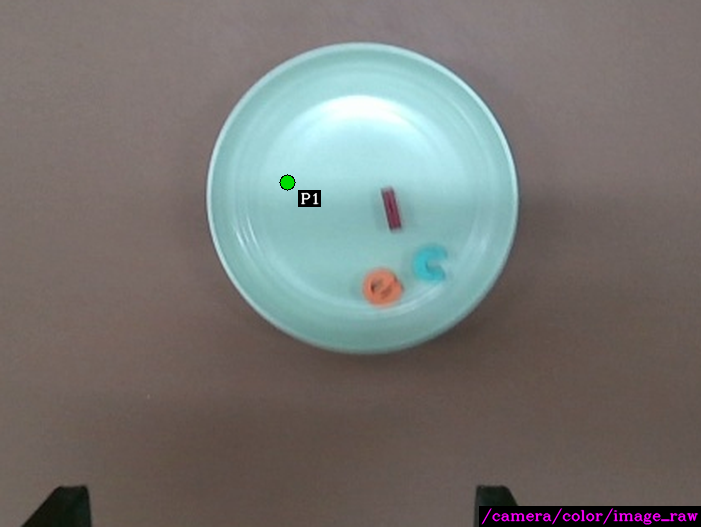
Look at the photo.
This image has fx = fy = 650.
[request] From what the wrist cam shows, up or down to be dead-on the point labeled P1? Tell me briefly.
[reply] That's a move up.
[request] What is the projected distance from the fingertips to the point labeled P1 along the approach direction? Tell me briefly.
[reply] 278 mm.
